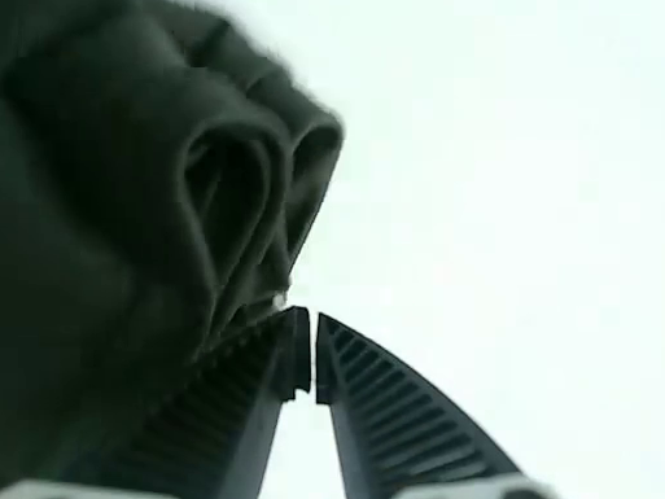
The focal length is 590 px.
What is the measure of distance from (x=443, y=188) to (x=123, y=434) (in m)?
0.11

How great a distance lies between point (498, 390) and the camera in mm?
183

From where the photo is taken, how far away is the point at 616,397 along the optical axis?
7.64 inches

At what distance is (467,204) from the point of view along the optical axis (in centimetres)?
17.3

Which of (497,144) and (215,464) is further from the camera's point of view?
(497,144)

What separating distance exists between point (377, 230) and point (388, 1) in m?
0.06

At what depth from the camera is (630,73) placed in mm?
183

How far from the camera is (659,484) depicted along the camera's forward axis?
20.2cm

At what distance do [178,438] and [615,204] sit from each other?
0.504 ft

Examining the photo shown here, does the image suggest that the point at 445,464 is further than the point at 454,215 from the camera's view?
No

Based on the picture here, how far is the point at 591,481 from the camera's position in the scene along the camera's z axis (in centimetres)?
19.5

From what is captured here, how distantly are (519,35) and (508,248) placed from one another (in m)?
0.06

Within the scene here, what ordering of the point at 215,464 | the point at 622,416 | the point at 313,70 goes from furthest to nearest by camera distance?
the point at 622,416, the point at 313,70, the point at 215,464

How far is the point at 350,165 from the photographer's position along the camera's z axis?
0.16 meters

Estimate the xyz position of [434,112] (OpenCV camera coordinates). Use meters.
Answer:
(0.029, -0.039, 0.167)

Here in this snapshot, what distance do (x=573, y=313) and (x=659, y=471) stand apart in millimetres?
66

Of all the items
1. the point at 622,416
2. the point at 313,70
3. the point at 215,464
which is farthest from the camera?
the point at 622,416

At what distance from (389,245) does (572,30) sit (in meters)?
0.09

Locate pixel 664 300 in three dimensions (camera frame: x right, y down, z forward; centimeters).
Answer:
(10.8, 1.6, 19.5)

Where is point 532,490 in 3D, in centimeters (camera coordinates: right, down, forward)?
(2.6, 3.1, 7.8)

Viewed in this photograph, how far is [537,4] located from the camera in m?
0.17

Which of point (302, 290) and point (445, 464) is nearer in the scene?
point (445, 464)

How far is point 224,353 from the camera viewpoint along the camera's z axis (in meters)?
0.11
